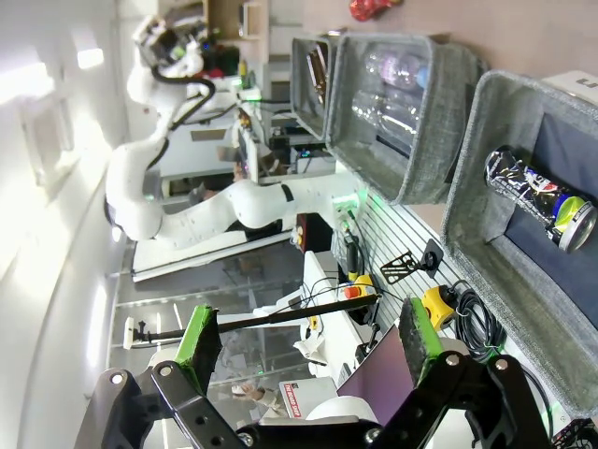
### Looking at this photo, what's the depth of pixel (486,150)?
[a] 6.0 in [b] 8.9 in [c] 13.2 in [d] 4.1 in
[c] 13.2 in

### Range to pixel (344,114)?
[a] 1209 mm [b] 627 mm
[b] 627 mm

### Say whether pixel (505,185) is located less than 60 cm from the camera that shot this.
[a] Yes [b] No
[a] Yes

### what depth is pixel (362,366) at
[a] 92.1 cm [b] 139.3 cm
[a] 92.1 cm

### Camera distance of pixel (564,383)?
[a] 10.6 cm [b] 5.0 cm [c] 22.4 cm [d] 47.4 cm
[c] 22.4 cm

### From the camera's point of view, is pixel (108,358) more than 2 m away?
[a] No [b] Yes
[b] Yes

